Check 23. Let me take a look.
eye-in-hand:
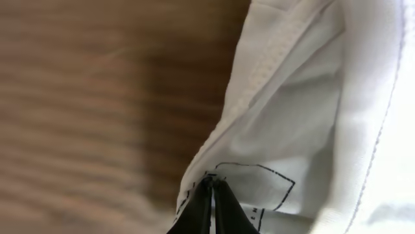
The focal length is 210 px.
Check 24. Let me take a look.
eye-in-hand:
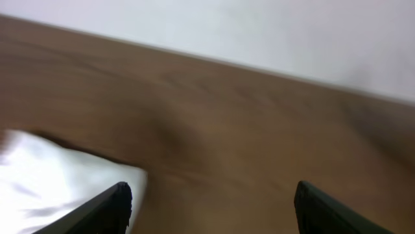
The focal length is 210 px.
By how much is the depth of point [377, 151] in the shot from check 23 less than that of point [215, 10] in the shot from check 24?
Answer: 0.410 metres
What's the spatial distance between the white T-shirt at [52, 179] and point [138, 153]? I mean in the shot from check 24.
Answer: 0.133 metres
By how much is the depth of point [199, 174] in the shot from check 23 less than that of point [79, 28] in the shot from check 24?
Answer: 0.433 metres
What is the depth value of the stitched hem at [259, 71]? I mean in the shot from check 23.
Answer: 0.078 metres
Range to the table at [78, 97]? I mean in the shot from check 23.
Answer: 0.097 metres
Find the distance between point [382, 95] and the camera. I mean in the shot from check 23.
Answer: 0.076 metres
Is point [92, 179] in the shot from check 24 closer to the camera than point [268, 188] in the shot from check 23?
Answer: no
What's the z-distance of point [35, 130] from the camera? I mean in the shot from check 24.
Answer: 0.365 metres
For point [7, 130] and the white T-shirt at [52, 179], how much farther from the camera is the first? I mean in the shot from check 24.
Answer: 0.049 metres
